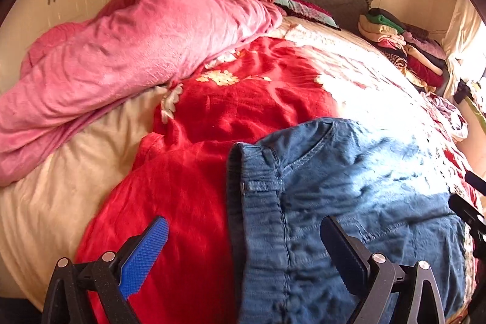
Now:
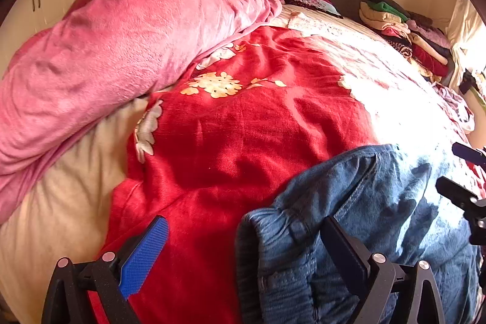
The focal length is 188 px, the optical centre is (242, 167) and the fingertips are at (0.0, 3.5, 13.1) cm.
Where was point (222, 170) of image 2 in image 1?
[221, 128]
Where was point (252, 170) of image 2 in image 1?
[242, 129]
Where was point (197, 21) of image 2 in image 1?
[208, 30]
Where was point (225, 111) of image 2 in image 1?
[226, 91]
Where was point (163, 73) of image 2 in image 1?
[180, 68]
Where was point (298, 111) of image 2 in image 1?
[277, 95]
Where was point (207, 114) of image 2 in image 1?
[214, 93]
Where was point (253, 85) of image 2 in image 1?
[247, 78]
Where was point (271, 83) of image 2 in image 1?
[260, 78]
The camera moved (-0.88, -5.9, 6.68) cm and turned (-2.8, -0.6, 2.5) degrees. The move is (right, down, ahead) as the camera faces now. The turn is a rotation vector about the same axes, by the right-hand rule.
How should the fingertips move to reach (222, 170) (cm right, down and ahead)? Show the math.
Match in image 1: (221, 128)
Lens distortion: small
Corrected for the turn = (221, 128) rotated by (2.8, 0.6, -2.5) degrees = (221, 119)
Shift in y = 119 - 170 = -51 px
Pixels from centre = 119 - 167 = -48 px
Depth = (focal length * move down - pixels from centre * move ahead) / shift = (188 * (-5.9) - (-48) * 6.68) / (-51) = (-1109.2 - (-320.64)) / (-51) = -788.56 / (-51) = 15.5 cm
Right of the camera = (x - centre x) * depth / focal length = (222 - 242) * 15.5 / 188 = -1.6 cm
Down from the camera = (y - centre y) * depth / focal length = (170 - 167) * 15.5 / 188 = 0.2 cm
From the fingertips = (right, down, depth) - fingertips = (-1.6, 0.2, 15.5) - (0.0, 3.5, 13.1) = (-1.6, -3.3, 2.4) cm
Between the fingers? no
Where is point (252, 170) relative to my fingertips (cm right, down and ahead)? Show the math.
Match in image 1: (242, 129)
Lens distortion: small
Corrected for the turn = (242, 129) rotated by (2.8, 0.6, -2.5) degrees = (242, 119)
Shift in y = 119 - 170 = -51 px
Pixels from centre = 119 - 167 = -48 px
Depth = (focal length * move down - pixels from centre * move ahead) / shift = (188 * (-5.9) - (-48) * 6.68) / (-51) = (-1109.2 - (-320.64)) / (-51) = -788.56 / (-51) = 15.5 cm
Right of the camera = (x - centre x) * depth / focal length = (252 - 242) * 15.5 / 188 = 0.8 cm
Down from the camera = (y - centre y) * depth / focal length = (170 - 167) * 15.5 / 188 = 0.2 cm
From the fingertips = (right, down, depth) - fingertips = (0.8, 0.2, 15.5) - (0.0, 3.5, 13.1) = (0.8, -3.3, 2.4) cm
Between the fingers? no
